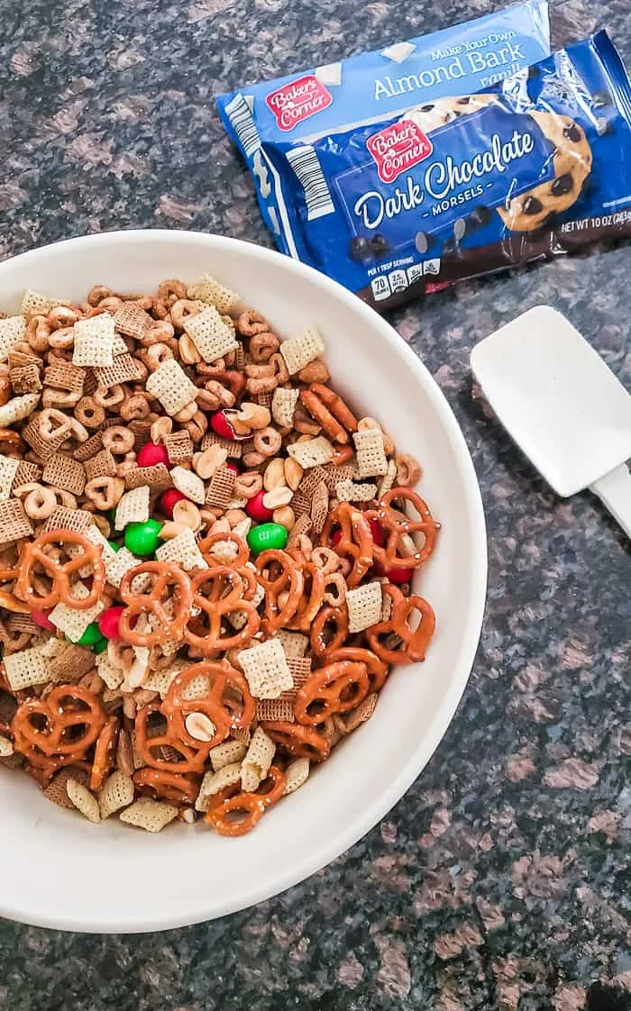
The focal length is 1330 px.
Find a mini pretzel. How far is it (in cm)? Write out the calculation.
Location: (59, 724)
Edge pixels: (14, 737), (102, 710)
Size in the image = √((102 − 14)² + (737 − 710)²) = 92 px
Actual size ≈ 4.0 cm
Distance = focal length × actual size ÷ size in the image = 1330 × 4.0 ÷ 92 = 57.8 cm
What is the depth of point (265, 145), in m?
0.653
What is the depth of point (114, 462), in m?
0.594
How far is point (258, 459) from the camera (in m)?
0.607
